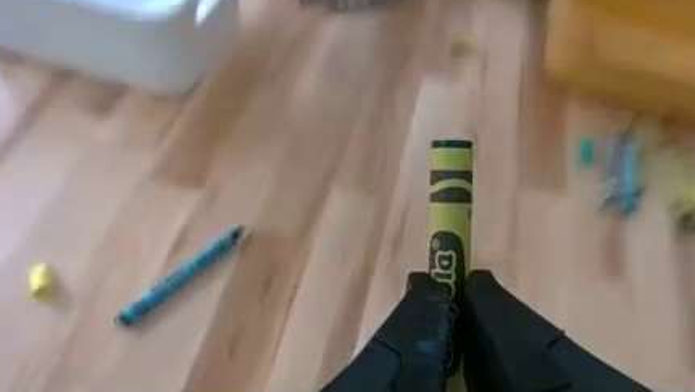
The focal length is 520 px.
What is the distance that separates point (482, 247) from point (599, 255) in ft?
0.291

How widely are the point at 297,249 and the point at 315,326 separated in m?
0.057

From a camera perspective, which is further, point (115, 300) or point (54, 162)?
point (54, 162)

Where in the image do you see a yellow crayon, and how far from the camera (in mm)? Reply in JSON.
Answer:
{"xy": [449, 221], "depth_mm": 106}

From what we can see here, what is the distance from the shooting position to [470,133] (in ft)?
1.415

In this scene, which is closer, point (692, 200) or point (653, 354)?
point (653, 354)

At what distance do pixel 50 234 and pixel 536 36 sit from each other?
455 millimetres

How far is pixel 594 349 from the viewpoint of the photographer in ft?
1.062

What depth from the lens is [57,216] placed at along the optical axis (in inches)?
14.28

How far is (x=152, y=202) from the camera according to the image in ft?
1.227

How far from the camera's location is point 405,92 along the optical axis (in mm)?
456

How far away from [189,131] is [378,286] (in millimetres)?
190

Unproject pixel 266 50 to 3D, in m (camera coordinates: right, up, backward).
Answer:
(-0.070, 0.128, -0.475)

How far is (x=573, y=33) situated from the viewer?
42.4 centimetres

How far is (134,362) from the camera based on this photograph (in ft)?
1.012

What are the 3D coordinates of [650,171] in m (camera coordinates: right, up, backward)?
(0.255, 0.021, -0.414)

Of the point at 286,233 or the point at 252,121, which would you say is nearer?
the point at 286,233

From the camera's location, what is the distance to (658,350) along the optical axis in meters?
0.325
